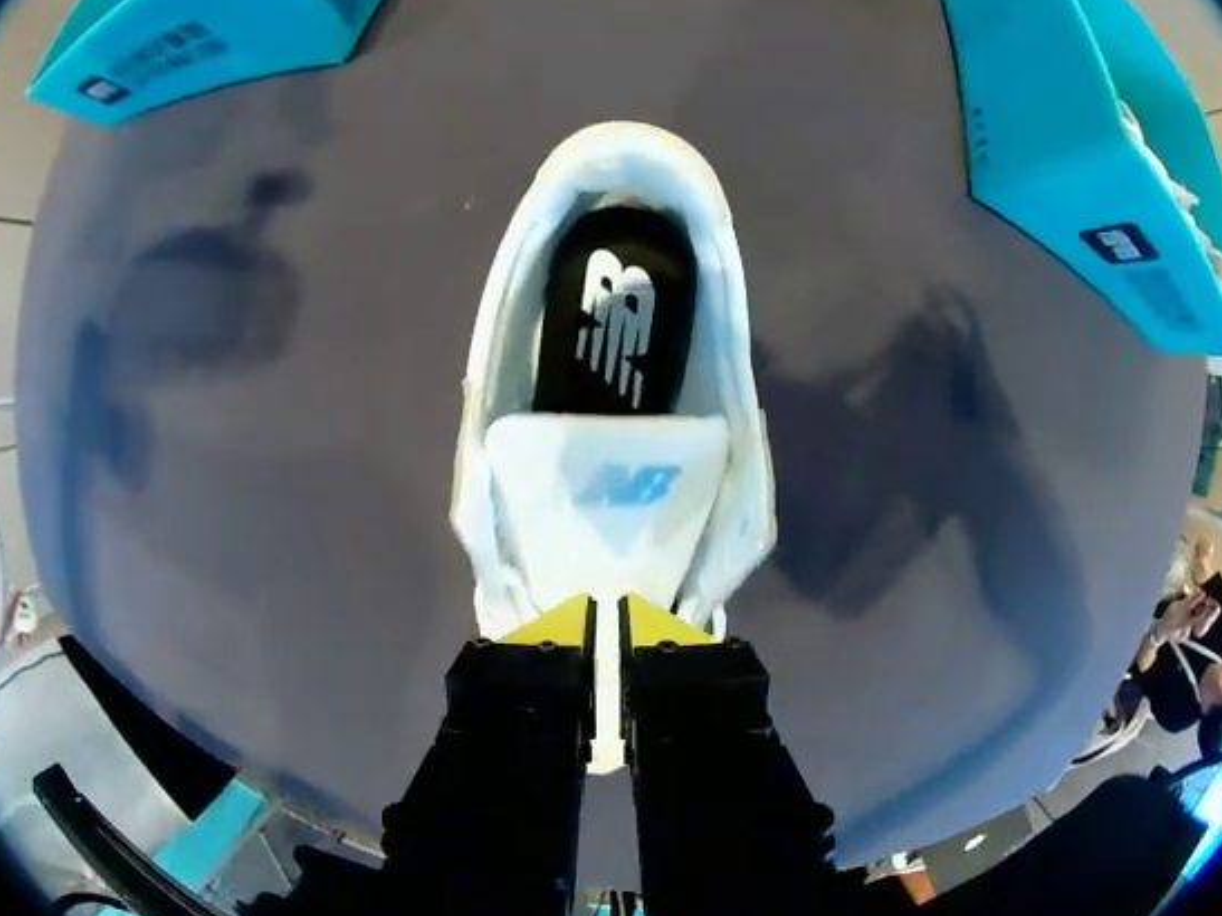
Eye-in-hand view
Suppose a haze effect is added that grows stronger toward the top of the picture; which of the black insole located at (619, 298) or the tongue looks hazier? the black insole
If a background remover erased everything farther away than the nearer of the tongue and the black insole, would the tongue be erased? no
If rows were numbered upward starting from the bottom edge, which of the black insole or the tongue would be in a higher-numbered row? the black insole
